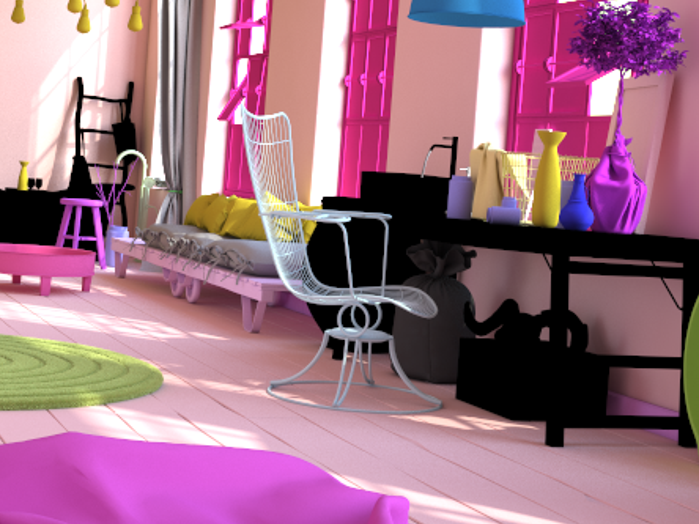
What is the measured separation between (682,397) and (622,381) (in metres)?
0.54

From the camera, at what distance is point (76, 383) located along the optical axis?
18.2 ft

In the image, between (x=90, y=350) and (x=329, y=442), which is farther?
(x=90, y=350)

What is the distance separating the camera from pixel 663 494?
466cm

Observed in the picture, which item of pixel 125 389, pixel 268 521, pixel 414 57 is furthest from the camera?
pixel 414 57

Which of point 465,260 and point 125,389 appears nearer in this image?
point 125,389

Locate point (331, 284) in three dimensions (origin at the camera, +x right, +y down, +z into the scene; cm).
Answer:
(-10, 12, 755)

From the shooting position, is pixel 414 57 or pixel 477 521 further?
pixel 414 57

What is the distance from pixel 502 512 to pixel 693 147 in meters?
2.15

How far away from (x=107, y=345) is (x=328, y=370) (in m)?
1.16

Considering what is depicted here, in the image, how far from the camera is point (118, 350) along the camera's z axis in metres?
6.99

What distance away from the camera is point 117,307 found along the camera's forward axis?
896 cm

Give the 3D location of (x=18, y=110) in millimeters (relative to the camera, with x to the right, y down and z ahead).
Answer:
(-3267, -1487, 13540)

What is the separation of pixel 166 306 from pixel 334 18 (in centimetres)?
229

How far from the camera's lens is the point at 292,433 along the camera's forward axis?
16.9ft

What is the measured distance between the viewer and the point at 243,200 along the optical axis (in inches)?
381

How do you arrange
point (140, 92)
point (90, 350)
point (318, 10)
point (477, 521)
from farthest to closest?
point (140, 92) > point (318, 10) > point (90, 350) > point (477, 521)

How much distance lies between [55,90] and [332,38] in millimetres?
4947

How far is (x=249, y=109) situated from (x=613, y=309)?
5922 millimetres

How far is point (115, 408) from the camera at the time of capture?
535cm

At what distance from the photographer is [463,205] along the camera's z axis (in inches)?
254

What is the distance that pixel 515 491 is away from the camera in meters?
4.51

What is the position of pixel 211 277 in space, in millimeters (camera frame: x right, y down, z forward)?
(-883, 100, 8917)
